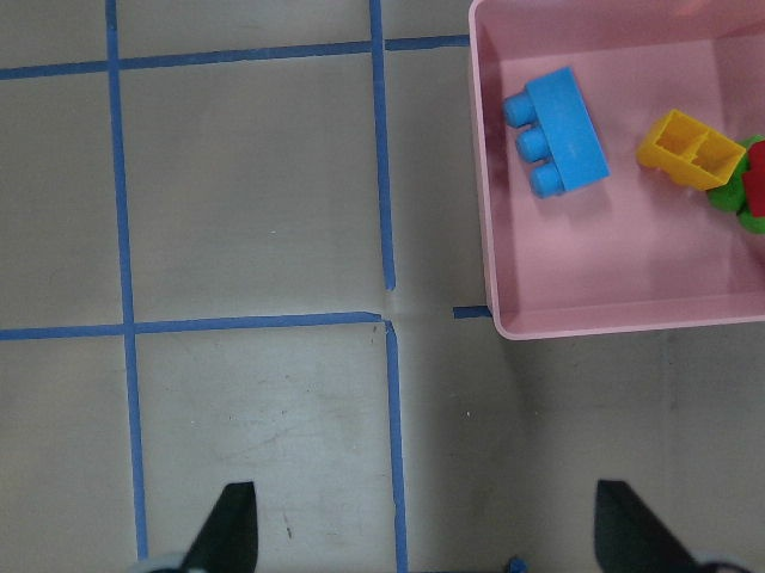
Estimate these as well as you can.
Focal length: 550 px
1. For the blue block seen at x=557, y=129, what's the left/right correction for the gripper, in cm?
Right by 12.4 centimetres.
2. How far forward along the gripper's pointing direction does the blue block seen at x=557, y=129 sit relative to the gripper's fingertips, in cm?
30.9 centimetres.
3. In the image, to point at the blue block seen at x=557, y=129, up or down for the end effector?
Up.
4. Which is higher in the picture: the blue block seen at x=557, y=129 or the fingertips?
The blue block seen at x=557, y=129.
